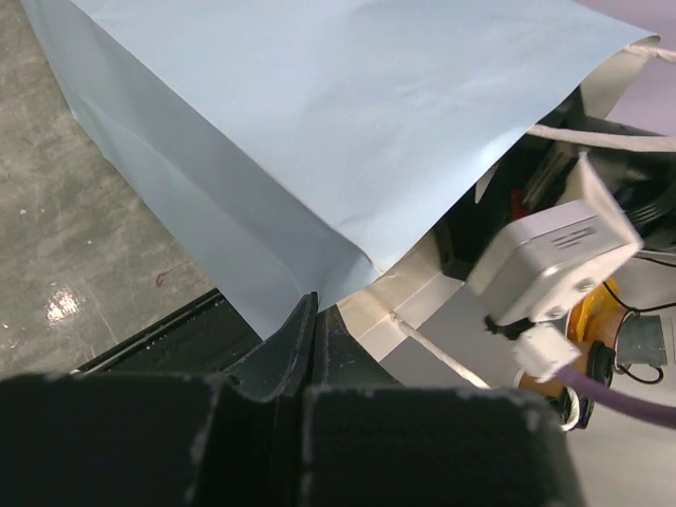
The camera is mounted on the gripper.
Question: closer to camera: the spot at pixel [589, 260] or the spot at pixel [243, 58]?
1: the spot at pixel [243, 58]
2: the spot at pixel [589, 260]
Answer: 2: the spot at pixel [589, 260]

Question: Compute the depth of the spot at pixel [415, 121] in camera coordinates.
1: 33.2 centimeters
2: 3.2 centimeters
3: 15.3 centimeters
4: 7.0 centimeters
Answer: 3: 15.3 centimeters

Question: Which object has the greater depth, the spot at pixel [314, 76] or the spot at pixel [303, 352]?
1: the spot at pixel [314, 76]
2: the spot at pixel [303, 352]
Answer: 1: the spot at pixel [314, 76]

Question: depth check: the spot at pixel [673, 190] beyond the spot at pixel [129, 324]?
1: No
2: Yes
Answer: 1: No

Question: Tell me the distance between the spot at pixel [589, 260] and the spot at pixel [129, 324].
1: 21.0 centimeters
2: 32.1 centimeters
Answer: 2: 32.1 centimeters

